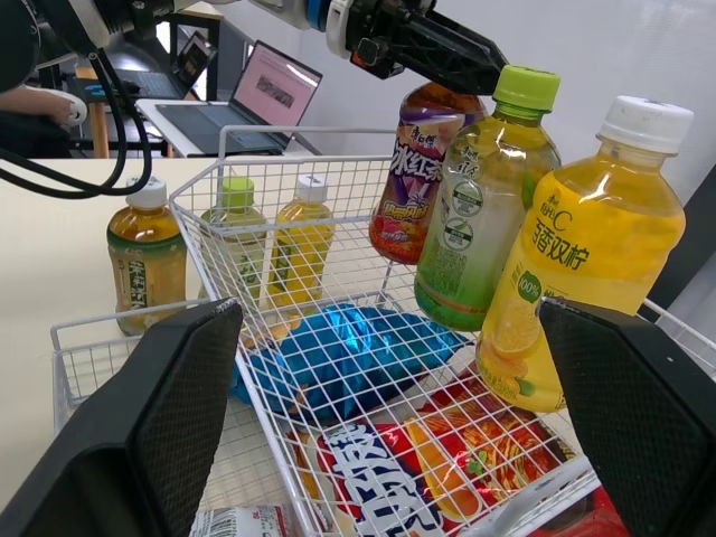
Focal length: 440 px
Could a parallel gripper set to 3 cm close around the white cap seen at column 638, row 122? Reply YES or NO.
YES
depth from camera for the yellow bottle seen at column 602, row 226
17.2 cm
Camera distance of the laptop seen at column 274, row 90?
115.5 cm
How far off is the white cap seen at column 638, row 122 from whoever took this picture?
16.4 cm
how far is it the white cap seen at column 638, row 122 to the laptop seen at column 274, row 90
112.5 cm
